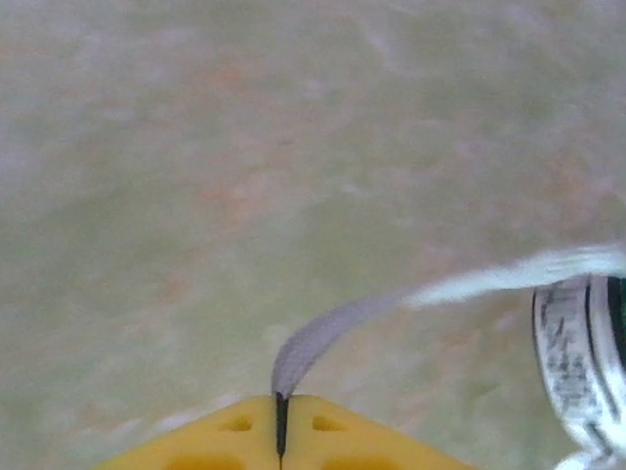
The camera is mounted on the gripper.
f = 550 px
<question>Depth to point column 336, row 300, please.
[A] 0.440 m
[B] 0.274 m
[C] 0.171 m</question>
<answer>B</answer>
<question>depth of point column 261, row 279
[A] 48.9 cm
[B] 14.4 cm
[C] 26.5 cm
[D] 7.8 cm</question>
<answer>C</answer>
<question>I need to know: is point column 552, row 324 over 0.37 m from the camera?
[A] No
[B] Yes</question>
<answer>A</answer>
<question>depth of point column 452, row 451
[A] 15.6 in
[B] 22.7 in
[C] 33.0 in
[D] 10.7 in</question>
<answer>D</answer>
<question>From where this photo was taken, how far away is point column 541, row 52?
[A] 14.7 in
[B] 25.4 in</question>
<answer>A</answer>
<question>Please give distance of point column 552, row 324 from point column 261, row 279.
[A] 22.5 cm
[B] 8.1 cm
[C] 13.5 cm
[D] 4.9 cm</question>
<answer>C</answer>
